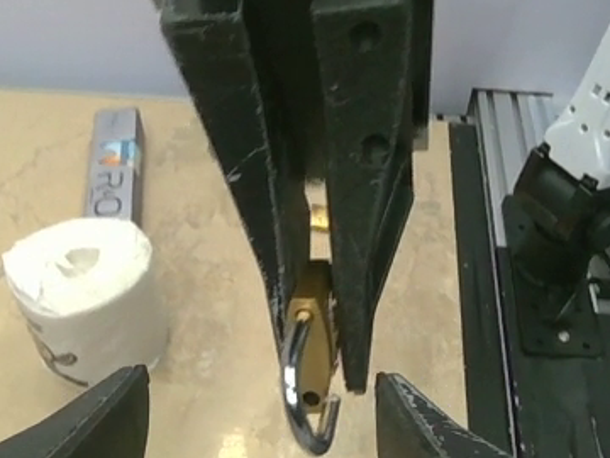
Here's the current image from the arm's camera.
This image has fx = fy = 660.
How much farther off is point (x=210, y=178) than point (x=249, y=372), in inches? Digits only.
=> 6.6
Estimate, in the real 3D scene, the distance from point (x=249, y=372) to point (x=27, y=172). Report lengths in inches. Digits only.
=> 14.4
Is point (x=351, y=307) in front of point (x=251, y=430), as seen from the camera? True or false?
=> true
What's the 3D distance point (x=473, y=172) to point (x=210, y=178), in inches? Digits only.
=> 11.6
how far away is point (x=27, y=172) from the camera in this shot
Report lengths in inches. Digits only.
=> 29.1
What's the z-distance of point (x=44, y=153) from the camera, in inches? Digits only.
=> 29.9
